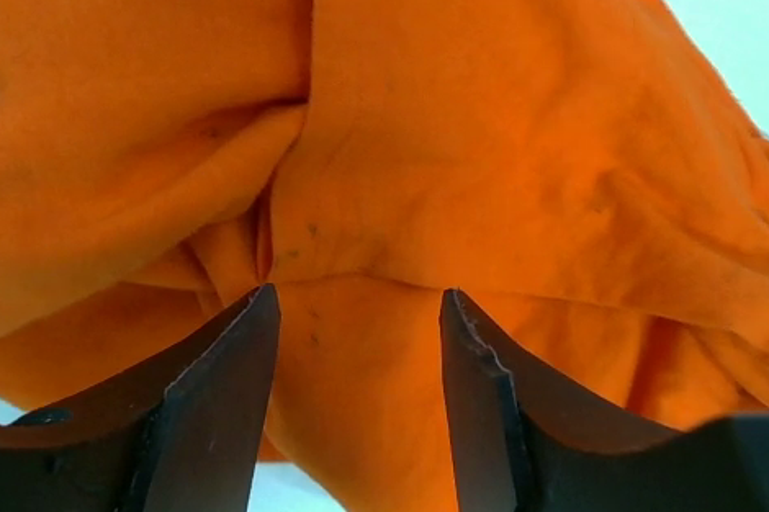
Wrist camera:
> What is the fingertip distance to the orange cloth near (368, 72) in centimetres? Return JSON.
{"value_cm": 5.4}
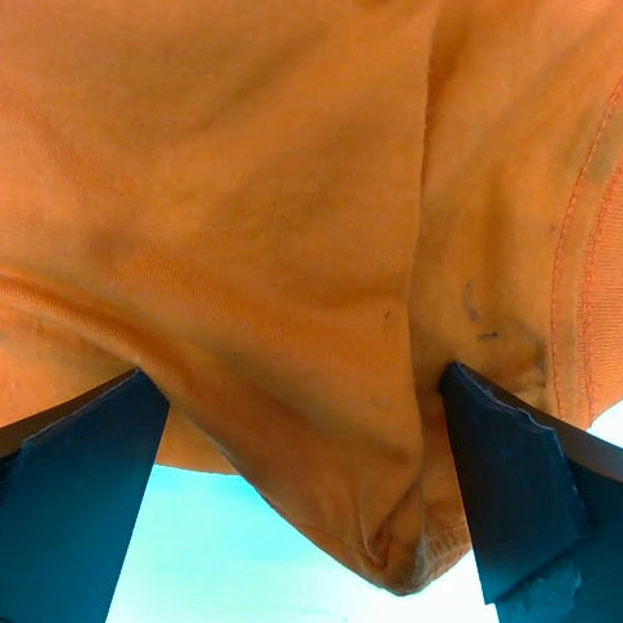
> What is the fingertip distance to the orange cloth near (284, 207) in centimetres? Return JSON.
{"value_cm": 5.3}
